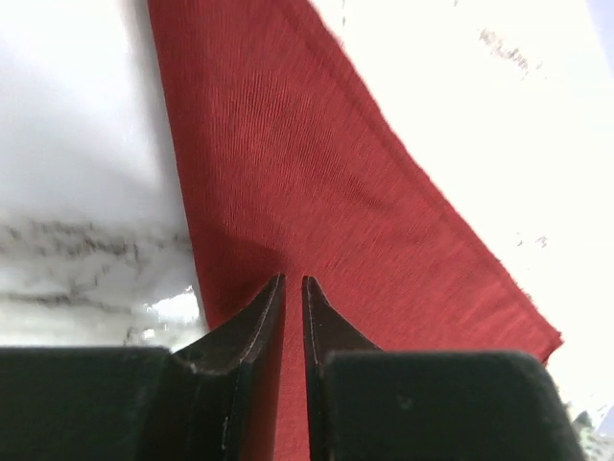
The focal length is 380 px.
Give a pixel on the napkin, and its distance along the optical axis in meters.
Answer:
(355, 192), 0.167 meters

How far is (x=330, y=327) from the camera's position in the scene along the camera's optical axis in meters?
0.091

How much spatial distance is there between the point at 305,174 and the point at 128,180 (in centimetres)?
6.4

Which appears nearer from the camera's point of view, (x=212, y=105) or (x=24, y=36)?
(x=24, y=36)

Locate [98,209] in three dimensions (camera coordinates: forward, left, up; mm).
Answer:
(114, 65, 8)

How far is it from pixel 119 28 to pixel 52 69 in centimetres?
2.0

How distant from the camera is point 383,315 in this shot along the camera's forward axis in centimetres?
21.3

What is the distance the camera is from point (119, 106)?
0.351ft

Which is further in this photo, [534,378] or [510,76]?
[510,76]

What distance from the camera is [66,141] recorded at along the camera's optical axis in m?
0.103

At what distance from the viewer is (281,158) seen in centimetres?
14.1

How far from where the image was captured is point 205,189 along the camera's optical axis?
0.424 ft

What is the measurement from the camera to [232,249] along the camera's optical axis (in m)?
0.144

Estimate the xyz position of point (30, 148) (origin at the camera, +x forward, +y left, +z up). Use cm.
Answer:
(10.0, 7.5, 2.3)

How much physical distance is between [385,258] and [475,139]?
0.081 metres

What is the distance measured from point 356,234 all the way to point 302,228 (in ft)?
0.103

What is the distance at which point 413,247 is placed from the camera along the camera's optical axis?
0.205m

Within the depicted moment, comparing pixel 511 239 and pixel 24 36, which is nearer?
pixel 24 36
